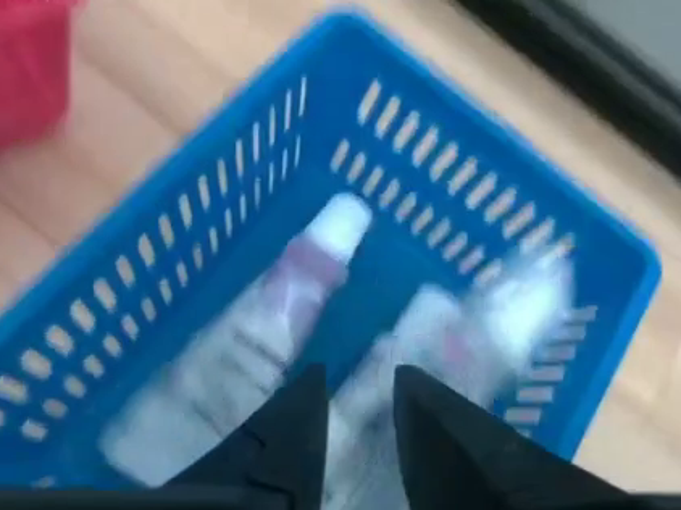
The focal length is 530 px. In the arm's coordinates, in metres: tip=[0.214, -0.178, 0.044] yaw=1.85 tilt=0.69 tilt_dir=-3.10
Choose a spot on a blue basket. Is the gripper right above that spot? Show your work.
Blue basket: at (488, 210)
Spot straight below the gripper: (334, 404)
Offset right in the picture: about 0.044 m
Offset up in the picture: about 0.057 m
Picture right, in the arm's axes = (cos(yaw), sin(yaw)) = (cos(1.85), sin(1.85)) = (-0.276, 0.961)
Picture up, in the arm's axes = (-sin(yaw), cos(yaw)) = (-0.961, -0.276)
Move = offset right * picture right + offset up * picture up = 0.044 * (-0.276, 0.961) + 0.057 * (-0.961, -0.276) = (-0.067, 0.027) m
Target = tip + move = (0.214, -0.178) + (-0.067, 0.027) = (0.147, -0.151) m
Length of the move = sqrt((-0.067)^2 + 0.027^2) = 0.072 m
Lined up (within 0.02 m)? 0.072 >= 0.02, so no
